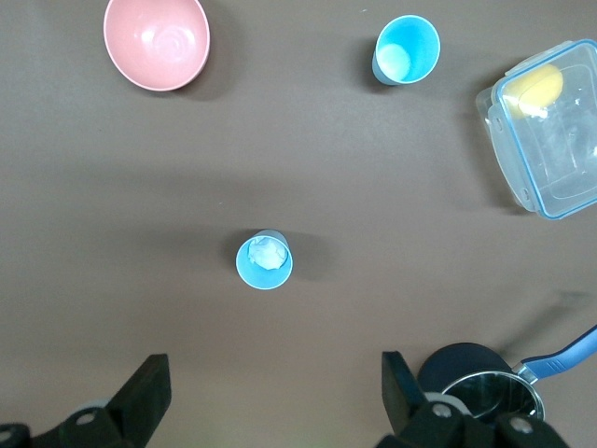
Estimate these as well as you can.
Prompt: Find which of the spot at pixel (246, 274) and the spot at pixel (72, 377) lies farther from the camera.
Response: Measured from the camera, the farther of the spot at pixel (246, 274) and the spot at pixel (72, 377) is the spot at pixel (72, 377).

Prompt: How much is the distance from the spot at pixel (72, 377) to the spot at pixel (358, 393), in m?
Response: The spot at pixel (358, 393) lies at a distance from the spot at pixel (72, 377) of about 0.498 m.

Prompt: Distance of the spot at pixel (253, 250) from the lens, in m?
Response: Judging by eye, the spot at pixel (253, 250) is 0.538 m from the camera.

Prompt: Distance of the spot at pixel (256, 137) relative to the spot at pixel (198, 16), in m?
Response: Straight-line distance, the spot at pixel (198, 16) to the spot at pixel (256, 137): 0.170 m.

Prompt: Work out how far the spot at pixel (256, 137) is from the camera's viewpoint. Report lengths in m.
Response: In this image, the depth of the spot at pixel (256, 137) is roughly 0.529 m.

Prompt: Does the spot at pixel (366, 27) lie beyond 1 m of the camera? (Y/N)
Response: N

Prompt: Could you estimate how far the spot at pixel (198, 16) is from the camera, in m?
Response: The spot at pixel (198, 16) has a depth from the camera of 0.462 m.

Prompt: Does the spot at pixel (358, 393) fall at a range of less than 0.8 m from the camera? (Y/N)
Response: Y

